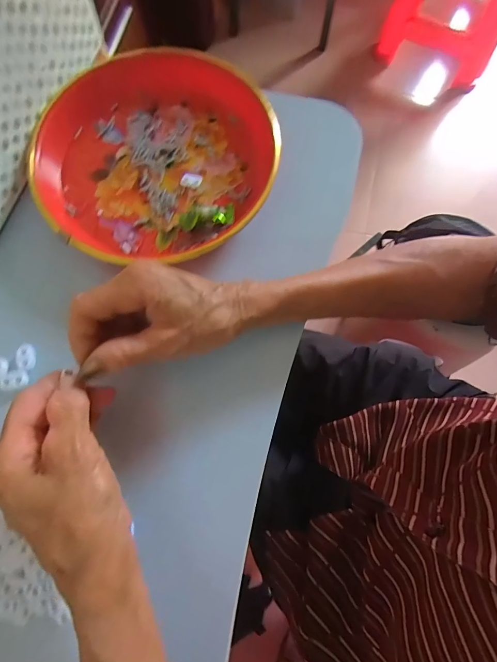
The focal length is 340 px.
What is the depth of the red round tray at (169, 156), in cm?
30.8
